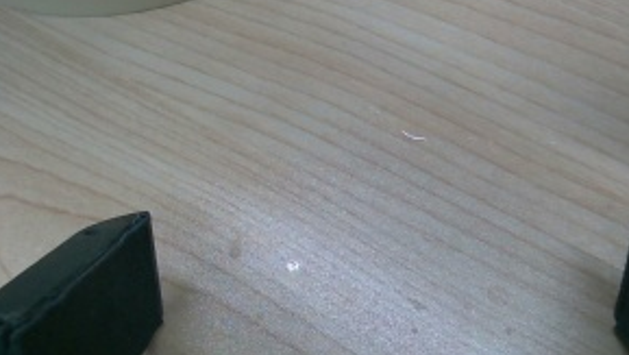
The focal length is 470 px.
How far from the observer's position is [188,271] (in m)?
0.102

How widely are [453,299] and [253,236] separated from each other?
45 mm

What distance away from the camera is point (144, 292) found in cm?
8.1

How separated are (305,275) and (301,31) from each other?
7.0 cm

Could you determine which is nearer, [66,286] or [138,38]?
[66,286]

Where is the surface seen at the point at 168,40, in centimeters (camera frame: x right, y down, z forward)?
(-4.0, -3.8, 13.5)

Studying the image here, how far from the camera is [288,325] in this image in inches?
3.74

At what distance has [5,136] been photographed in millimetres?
122

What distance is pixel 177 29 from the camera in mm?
137

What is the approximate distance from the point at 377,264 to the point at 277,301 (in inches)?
0.88

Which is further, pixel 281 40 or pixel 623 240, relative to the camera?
pixel 281 40

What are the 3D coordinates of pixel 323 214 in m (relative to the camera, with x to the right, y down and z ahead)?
(0.002, 0.008, 0.106)

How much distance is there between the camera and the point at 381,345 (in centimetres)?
9.2

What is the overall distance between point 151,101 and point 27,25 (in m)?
0.049

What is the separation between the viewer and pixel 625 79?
12.0 cm

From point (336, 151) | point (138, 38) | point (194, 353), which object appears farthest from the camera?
point (138, 38)

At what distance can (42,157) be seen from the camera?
0.118 metres

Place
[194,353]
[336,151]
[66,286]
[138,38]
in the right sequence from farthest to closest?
[138,38]
[336,151]
[194,353]
[66,286]

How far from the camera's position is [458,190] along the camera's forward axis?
0.352ft

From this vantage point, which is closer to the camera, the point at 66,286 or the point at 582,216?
the point at 66,286

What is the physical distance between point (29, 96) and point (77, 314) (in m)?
0.086

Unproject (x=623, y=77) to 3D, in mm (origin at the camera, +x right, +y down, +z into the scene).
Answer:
(82, -27, 120)
